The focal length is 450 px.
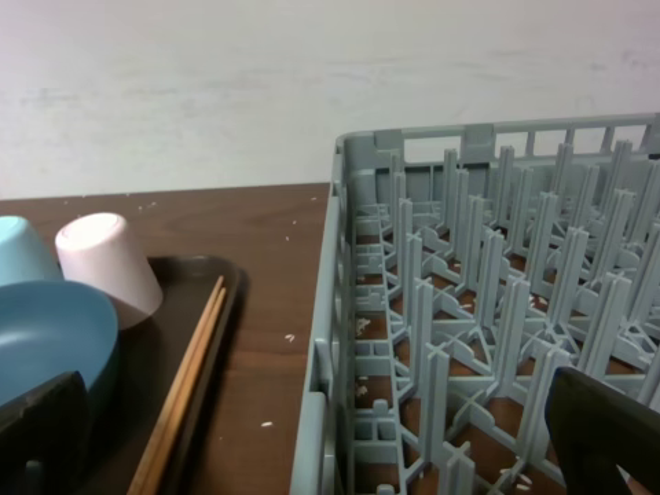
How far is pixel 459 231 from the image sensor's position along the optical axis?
17.27 inches

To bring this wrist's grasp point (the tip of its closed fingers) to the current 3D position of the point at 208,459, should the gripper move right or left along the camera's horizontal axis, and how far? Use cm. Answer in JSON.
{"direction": "left", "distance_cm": 7.1}

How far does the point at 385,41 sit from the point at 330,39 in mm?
65

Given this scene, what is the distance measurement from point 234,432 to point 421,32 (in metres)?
0.468

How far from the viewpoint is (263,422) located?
11.31 inches

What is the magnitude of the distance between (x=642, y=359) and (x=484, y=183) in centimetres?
24.2

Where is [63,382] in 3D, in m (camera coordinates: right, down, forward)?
(-0.050, 0.025, 0.082)

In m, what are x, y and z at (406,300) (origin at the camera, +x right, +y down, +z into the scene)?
(0.062, 0.043, 0.363)

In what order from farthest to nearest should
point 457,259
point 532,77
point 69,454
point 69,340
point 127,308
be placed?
1. point 532,77
2. point 457,259
3. point 127,308
4. point 69,340
5. point 69,454

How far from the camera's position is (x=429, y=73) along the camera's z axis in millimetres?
540

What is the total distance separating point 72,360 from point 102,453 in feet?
0.309

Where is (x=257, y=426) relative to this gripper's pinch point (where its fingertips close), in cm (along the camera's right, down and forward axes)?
(-4.4, 8.1, 19.1)

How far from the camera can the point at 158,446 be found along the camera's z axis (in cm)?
26.9

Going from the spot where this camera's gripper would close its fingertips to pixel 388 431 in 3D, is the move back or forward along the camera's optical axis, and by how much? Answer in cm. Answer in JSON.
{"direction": "forward", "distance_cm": 17.6}

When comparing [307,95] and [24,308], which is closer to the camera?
[24,308]

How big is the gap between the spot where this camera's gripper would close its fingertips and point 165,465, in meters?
0.212

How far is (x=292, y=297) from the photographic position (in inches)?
15.73

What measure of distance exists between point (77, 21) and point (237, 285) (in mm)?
403

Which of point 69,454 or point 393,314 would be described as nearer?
point 69,454

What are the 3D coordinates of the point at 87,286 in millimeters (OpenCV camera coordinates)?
(-188, 30, 340)

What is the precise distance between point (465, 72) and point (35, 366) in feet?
1.745

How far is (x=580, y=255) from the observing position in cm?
30.2

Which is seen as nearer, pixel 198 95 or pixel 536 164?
pixel 536 164

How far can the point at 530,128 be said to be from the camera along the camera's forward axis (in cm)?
46.4

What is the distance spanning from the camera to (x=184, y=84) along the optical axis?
0.564 m

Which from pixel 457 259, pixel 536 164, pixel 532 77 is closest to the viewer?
pixel 457 259

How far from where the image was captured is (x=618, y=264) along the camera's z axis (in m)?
0.390
